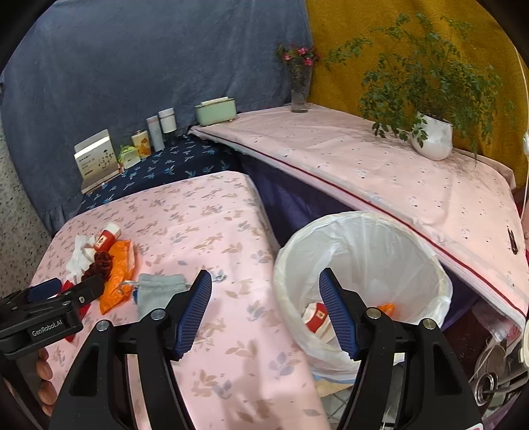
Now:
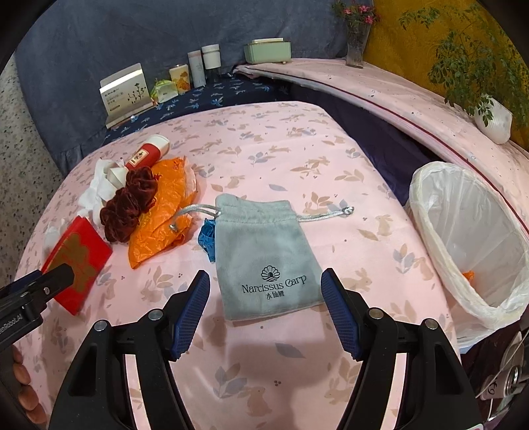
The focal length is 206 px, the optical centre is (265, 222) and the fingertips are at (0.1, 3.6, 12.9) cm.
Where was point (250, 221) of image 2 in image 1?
[156, 288]
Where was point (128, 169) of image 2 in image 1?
[95, 251]
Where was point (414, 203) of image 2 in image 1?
[276, 265]
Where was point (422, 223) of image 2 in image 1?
[274, 283]
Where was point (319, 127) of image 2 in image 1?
[228, 202]
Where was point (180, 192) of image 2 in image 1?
[124, 269]
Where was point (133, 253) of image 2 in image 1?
[102, 305]
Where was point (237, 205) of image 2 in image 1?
[149, 280]
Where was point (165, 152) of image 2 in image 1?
[118, 235]
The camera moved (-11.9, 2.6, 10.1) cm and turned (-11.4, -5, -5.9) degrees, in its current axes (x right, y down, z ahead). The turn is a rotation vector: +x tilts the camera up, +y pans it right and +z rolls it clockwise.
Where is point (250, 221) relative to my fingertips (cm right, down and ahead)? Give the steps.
Match in image 1: (156, 288)
Lens distortion: too large to triangulate
Depth ≈ 16.3 cm
Right of the camera = (x − centre x) × depth ÷ focal length = (250 − 265) × 16.3 ÷ 206 = -1.2 cm
Down from the camera = (y − centre y) × depth ÷ focal length = (221 − 222) × 16.3 ÷ 206 = -0.1 cm
From the fingertips = (right, down, depth) − fingertips = (-1.2, -0.1, 16.3) − (0.1, 3.6, 12.9) = (-1.3, -3.7, 3.4) cm
If I closed now, would that point be between the fingertips? no
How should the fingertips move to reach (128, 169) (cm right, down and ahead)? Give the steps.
Match in image 1: (95, 251)
Lens distortion: too large to triangulate
Depth ≈ 20.0 cm
Right of the camera ≈ -16.5 cm
Down from the camera ≈ -6.3 cm
From the fingertips = (right, down, depth) − fingertips = (-16.5, -6.3, 20.0) − (0.1, 3.6, 12.9) = (-16.6, -9.9, 7.1) cm
If I closed now, would that point be between the fingertips? no
